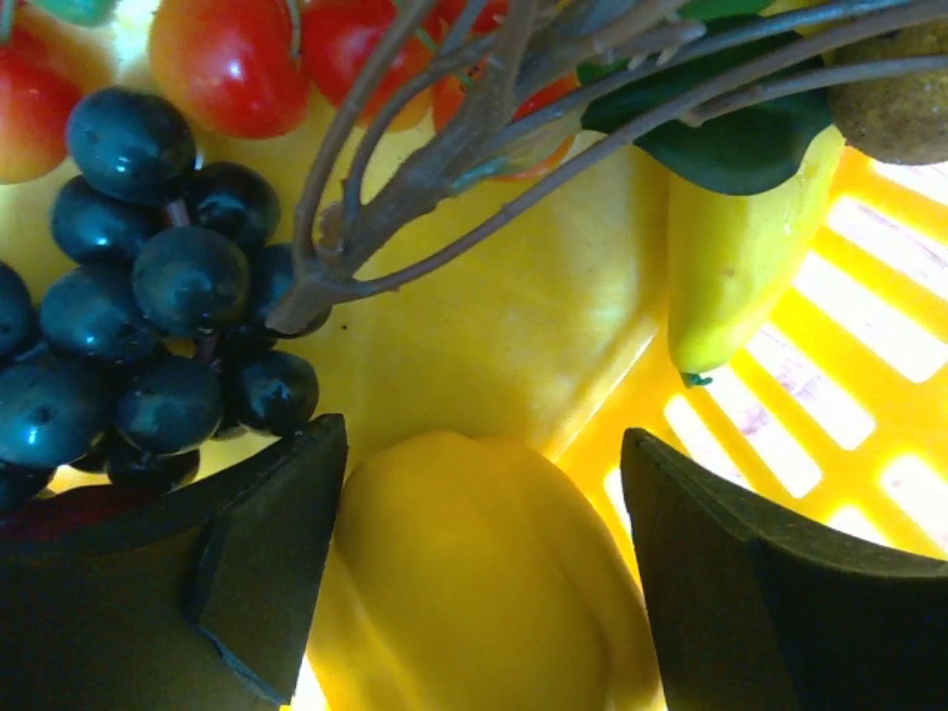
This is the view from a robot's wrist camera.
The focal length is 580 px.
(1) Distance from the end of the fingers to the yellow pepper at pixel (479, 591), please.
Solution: 47 mm.
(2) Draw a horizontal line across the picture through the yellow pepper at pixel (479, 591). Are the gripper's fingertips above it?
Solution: Yes.
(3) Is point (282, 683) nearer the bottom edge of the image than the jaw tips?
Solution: Yes.
